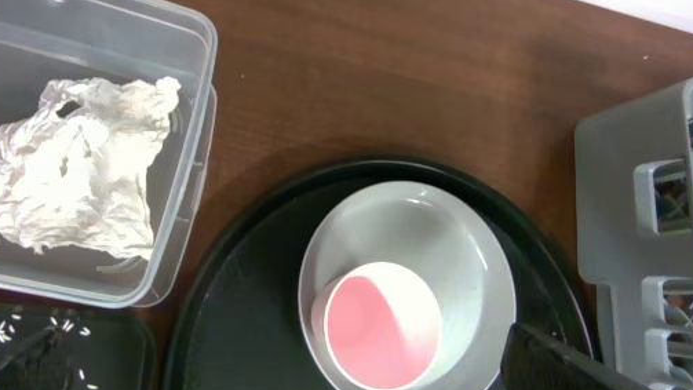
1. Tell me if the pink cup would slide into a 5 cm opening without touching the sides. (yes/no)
no
